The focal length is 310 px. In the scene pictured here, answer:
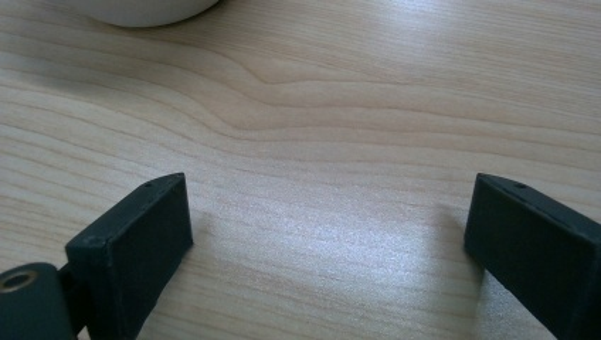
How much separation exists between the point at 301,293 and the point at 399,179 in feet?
0.169

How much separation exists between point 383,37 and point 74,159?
0.453ft

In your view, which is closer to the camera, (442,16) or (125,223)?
(125,223)

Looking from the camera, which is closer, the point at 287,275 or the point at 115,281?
the point at 115,281

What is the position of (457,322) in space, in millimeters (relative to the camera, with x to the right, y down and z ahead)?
(46, 45, 89)

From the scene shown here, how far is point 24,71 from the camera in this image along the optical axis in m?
0.133

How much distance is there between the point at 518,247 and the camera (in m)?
0.069

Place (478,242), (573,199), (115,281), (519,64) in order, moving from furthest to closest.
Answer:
1. (519,64)
2. (573,199)
3. (478,242)
4. (115,281)

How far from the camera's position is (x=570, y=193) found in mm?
107

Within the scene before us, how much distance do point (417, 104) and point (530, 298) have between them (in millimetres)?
80

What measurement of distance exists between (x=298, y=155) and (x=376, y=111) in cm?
3.7

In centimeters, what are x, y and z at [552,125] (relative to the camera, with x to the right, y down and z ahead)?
(9.9, -1.7, 12.0)

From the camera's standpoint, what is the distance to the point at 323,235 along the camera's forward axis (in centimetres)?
10.0

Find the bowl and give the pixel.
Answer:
(143, 10)

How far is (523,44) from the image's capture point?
0.140 meters

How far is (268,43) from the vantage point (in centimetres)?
14.0

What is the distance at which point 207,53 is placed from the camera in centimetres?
13.8

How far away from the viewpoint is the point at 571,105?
0.124m
